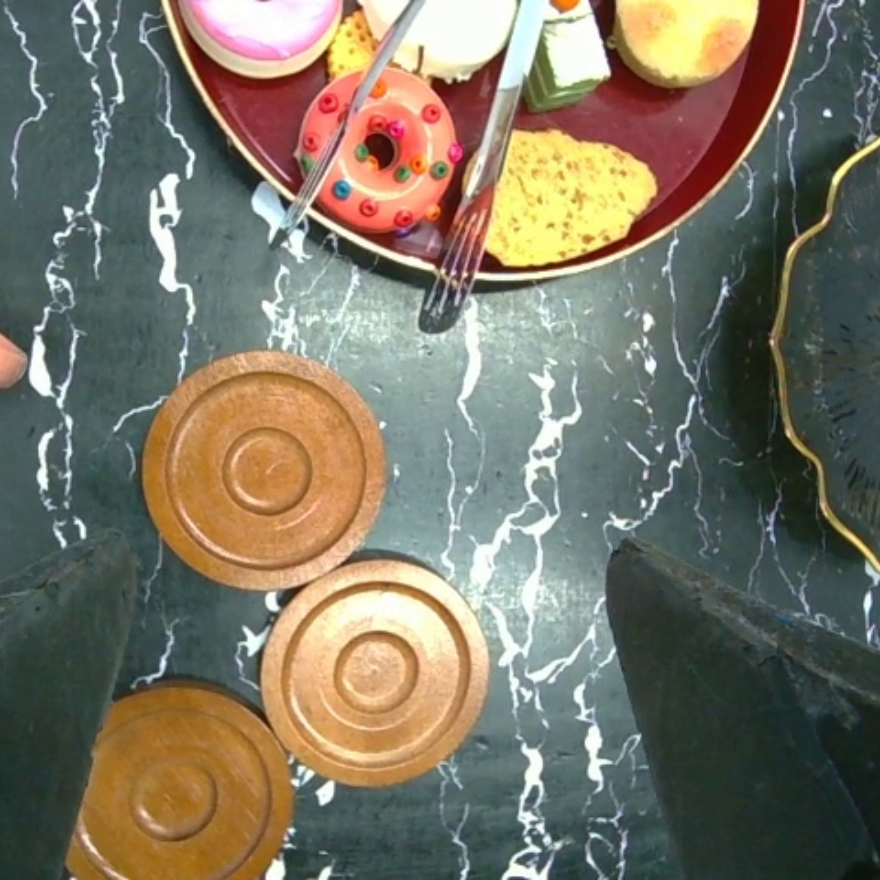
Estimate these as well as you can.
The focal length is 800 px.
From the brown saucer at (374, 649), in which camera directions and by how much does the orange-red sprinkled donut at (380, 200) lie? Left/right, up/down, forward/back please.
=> 0.3 cm right, 20.1 cm up, 4.0 cm back.
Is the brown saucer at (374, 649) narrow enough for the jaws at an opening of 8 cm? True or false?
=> False.
